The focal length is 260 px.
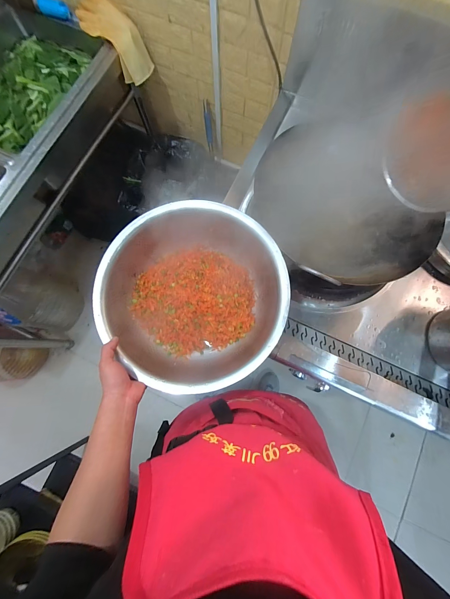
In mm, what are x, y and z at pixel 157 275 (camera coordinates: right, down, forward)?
(-156, -57, 611)

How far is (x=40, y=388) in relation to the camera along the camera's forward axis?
1292 mm

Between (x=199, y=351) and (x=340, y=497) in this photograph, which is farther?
(x=199, y=351)

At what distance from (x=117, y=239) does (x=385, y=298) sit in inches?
26.27

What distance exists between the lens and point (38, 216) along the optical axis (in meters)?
0.872

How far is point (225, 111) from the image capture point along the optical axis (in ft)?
3.231

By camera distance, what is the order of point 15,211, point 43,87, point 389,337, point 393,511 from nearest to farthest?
point 389,337, point 15,211, point 43,87, point 393,511

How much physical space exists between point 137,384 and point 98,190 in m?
1.119

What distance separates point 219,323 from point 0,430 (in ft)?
4.208

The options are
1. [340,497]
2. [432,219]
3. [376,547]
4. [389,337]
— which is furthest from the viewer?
[389,337]

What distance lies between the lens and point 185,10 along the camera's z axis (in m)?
0.747

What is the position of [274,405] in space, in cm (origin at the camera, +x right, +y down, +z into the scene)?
(10.5, 22.4, 55.0)

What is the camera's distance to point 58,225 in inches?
54.08

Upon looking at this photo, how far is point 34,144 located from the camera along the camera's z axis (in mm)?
750

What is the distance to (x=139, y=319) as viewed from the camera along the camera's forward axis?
60.6 centimetres

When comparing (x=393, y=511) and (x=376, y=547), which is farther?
(x=393, y=511)

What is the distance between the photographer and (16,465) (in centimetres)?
121.7

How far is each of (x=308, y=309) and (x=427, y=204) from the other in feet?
1.120

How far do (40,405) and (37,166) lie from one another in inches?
43.71

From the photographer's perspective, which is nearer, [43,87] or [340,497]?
[340,497]

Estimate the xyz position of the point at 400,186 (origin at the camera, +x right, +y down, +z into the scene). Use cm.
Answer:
(40.7, -26.3, 60.3)

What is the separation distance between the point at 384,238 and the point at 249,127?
2.360ft

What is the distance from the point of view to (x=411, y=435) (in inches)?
48.84
